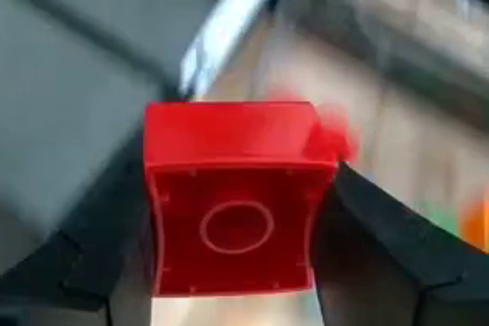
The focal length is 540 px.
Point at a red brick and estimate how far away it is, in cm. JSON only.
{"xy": [233, 198], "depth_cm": 8.7}
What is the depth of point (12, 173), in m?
1.18
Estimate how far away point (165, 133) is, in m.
0.09
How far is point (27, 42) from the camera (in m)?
1.43
